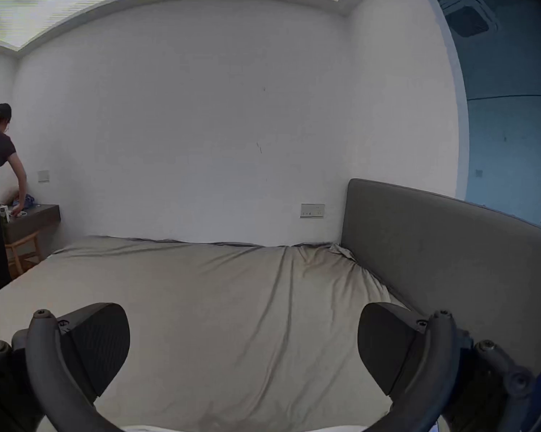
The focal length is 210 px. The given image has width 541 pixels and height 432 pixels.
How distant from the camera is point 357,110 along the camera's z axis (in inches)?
50.52

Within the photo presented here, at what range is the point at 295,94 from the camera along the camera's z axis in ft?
3.941

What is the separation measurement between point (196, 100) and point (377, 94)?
1.156 meters

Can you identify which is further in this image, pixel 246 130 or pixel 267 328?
pixel 246 130

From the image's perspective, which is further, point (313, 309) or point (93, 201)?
point (93, 201)

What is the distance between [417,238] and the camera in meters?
0.760

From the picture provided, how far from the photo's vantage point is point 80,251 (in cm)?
90.8

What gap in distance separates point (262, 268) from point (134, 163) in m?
1.062

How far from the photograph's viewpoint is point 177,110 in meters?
1.095

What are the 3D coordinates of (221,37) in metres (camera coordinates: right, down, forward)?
(-0.286, -1.205, 1.005)

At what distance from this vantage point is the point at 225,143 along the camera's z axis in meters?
1.207

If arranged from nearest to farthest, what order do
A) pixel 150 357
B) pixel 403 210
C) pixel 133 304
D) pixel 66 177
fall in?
pixel 150 357, pixel 133 304, pixel 403 210, pixel 66 177

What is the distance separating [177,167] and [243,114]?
0.536 metres

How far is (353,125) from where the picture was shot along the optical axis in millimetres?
1313

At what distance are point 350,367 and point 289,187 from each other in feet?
3.554

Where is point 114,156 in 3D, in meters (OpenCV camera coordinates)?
(-1.050, -0.409, 1.079)

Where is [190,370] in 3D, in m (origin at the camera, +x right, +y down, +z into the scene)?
(-0.206, 0.438, 0.441)

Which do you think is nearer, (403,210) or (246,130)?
(403,210)

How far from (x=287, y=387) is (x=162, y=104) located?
153.4cm

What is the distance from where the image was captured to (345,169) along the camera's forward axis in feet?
4.547

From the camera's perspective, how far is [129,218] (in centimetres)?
120.8

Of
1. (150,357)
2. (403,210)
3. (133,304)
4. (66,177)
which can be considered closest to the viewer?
(150,357)

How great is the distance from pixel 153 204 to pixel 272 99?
1.051m
